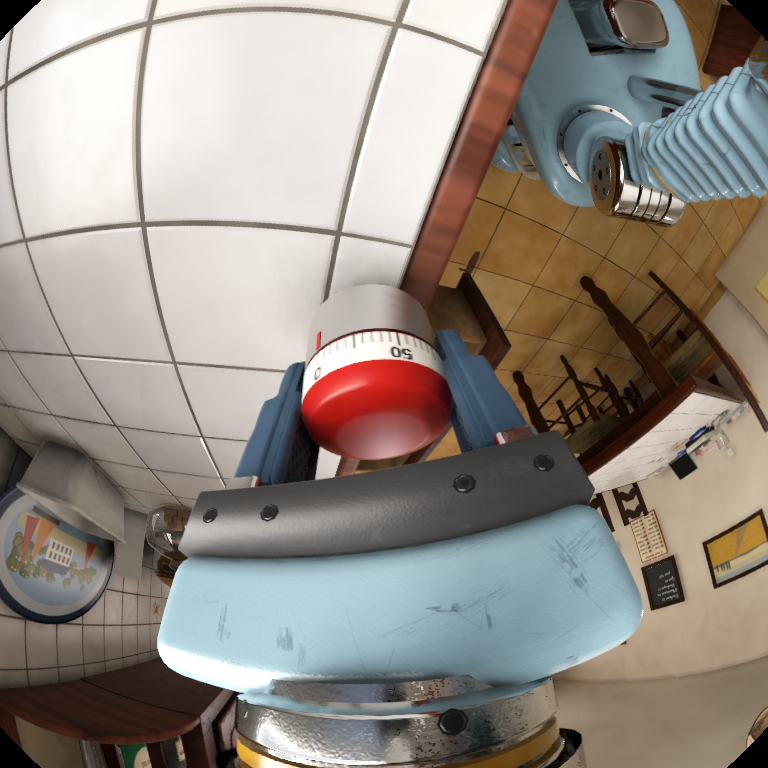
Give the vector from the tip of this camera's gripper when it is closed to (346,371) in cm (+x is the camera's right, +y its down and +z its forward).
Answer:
(-0.8, 0.3, -5.1)

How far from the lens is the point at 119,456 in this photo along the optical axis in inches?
11.41

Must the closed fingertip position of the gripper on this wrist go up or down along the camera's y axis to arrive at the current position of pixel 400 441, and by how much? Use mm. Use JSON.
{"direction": "down", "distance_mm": 30}

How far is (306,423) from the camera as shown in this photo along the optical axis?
0.117m

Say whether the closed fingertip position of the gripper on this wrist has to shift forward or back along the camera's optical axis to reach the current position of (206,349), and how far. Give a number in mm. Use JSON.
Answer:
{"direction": "forward", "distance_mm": 33}

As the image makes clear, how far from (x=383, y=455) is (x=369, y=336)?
0.053 m

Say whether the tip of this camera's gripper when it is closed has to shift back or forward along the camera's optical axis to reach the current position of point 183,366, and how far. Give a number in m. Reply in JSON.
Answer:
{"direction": "forward", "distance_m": 0.042}

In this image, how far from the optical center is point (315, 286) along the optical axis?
164mm

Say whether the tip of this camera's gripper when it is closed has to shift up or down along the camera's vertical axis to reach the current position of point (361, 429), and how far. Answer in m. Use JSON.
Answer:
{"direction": "down", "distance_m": 0.024}

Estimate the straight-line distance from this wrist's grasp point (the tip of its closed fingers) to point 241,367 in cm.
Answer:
11.1

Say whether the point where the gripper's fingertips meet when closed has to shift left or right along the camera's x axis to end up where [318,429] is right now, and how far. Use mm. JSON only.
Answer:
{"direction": "left", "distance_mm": 21}

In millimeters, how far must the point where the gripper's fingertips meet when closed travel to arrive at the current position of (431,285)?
62

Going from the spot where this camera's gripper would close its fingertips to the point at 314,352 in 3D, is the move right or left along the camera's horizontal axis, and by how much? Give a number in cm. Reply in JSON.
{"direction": "left", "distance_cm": 2.3}

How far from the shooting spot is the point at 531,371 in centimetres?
168.8

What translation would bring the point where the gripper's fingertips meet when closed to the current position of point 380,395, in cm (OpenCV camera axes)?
(0.3, 1.1, -5.1)

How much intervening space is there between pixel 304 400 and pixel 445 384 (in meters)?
0.053

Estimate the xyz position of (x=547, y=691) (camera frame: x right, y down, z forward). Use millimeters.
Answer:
(26, 50, 27)

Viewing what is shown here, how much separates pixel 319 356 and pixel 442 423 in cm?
5.5

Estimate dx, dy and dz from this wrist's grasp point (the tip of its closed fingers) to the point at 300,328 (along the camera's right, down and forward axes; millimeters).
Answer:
(-48, -28, 32)

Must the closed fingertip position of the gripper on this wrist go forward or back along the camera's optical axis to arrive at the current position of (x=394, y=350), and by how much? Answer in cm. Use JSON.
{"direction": "back", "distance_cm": 4.7}
